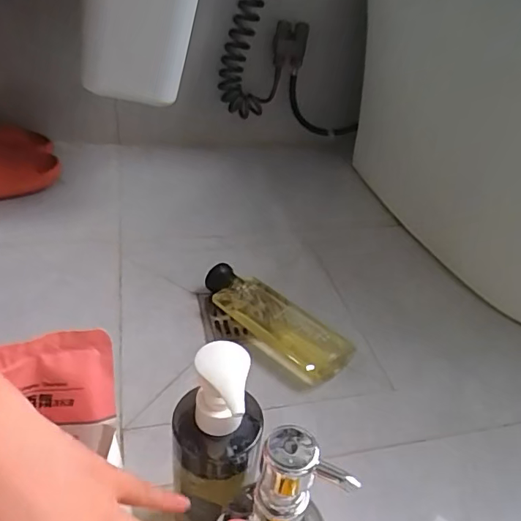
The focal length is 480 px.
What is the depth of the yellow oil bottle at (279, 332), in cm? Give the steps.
Opposite edges: (205, 277), (347, 364)
Real size ≈ 20.6 cm
Size in the image = √((347 - 205)² + (364 - 277)²) = 167 px
Distance = focal length · real size / size in the image = 480 · 20.6 / 167 = 59.2 cm
